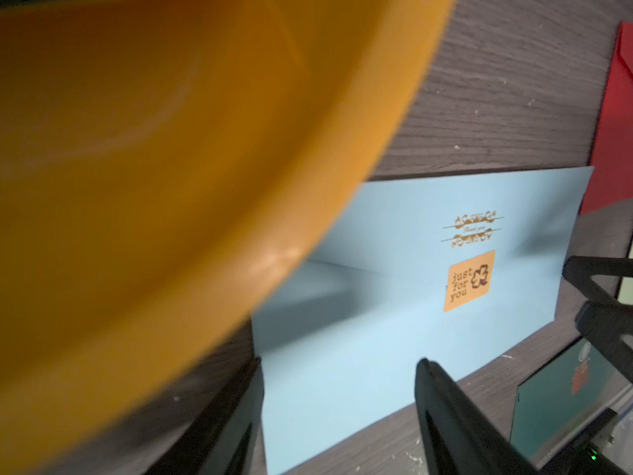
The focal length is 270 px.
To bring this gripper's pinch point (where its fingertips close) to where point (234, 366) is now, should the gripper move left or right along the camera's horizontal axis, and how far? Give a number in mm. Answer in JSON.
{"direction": "left", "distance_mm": 34}

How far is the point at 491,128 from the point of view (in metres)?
0.114

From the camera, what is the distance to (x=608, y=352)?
11.1 cm

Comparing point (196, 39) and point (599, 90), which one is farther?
point (599, 90)

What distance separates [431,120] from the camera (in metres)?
0.099

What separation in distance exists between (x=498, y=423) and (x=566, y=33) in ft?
0.790

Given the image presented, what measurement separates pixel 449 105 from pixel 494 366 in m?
0.163

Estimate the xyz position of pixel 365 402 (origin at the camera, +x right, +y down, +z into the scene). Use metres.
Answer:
(0.023, 0.072, 0.126)

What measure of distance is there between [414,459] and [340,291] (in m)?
0.129

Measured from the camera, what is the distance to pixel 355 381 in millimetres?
119

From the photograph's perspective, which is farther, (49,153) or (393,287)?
(393,287)

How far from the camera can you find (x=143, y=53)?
60mm

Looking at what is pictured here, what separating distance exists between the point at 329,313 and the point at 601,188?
0.215 meters

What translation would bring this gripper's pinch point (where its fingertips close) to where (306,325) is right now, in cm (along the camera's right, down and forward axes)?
(-1.0, -1.7, 0.4)

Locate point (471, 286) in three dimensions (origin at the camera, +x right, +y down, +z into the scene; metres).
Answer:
(0.083, 0.024, 0.137)

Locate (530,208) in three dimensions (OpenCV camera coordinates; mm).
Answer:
(121, -15, 142)

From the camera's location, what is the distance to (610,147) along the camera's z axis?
0.163 m

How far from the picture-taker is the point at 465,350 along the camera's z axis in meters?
0.151

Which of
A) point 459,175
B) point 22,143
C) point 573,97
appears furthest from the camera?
point 573,97

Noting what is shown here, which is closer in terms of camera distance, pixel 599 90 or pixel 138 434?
pixel 138 434

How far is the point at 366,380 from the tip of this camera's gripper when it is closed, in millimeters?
34

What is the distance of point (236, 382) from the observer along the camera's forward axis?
8.5cm

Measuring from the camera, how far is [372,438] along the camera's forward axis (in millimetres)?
136

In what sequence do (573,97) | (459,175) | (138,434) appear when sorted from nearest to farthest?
(138,434) < (459,175) < (573,97)

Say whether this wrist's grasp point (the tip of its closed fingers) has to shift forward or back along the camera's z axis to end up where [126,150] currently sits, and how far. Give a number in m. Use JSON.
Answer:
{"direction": "back", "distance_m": 0.033}

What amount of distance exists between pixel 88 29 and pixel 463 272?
15.4 cm

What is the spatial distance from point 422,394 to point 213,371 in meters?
0.071
